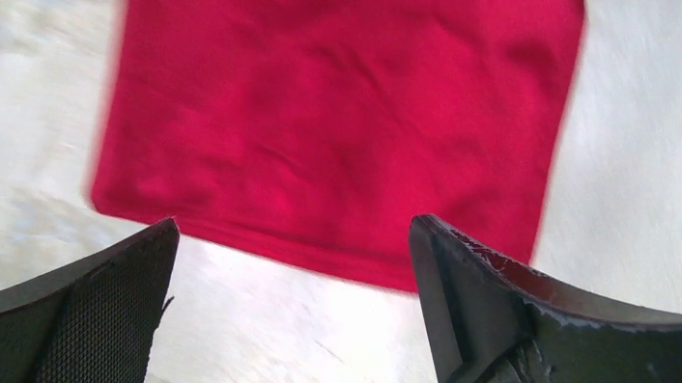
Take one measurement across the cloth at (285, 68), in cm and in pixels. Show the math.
Physical size ≈ 25.1 cm
Endpoints: (122, 40), (561, 117)
Apparent size = √((561 - 122)² + (117 - 40)²) = 446 px
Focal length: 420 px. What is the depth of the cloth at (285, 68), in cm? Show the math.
Distance from the camera = focal length × physical size / apparent size = 420 × 25.1 / 446 = 23.6 cm
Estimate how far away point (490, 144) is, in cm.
22.1
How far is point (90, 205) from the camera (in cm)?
25.7
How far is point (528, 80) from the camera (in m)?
0.22
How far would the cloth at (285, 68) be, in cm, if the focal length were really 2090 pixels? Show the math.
Distance from the camera = focal length × physical size / apparent size = 2090 × 25.1 / 446 = 117.6 cm
